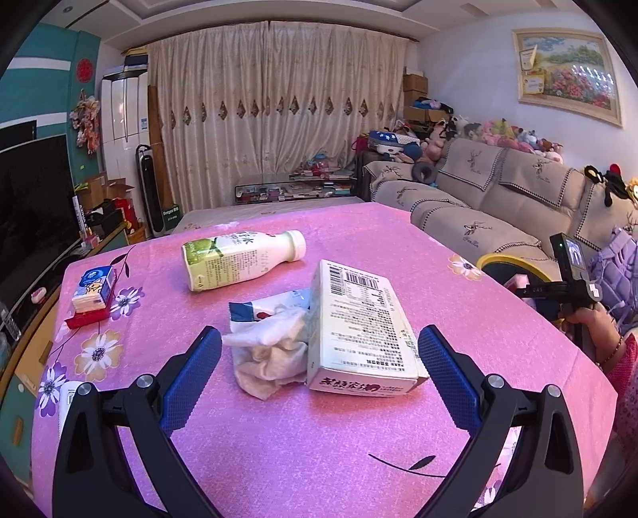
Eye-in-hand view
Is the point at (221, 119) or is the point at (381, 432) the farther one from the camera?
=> The point at (221, 119)
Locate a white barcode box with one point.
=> (359, 318)
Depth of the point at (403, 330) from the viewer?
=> 18.3 cm
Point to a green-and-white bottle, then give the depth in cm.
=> (239, 259), 26.3 cm
